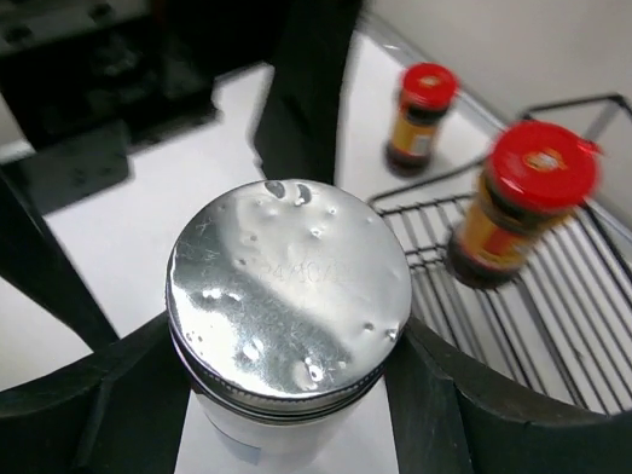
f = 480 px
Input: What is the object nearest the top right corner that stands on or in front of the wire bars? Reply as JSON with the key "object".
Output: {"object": "dark jar with a red lid and an orange-yellow label"}
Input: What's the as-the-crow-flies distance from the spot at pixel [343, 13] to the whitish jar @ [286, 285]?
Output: 88 mm
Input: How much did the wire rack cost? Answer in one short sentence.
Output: I can't tell its price from the photo.
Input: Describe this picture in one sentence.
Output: A black gripper holds a container with a shiny silver lid above a white surface, with two dark red-capped jars and a black wire rack in the blurry background.
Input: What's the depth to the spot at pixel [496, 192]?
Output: It's about 296 mm away.
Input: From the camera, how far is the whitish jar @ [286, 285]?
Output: The camera is 106 mm from the whitish jar @ [286, 285].
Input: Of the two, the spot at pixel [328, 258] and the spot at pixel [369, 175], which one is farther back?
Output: It's the spot at pixel [369, 175].
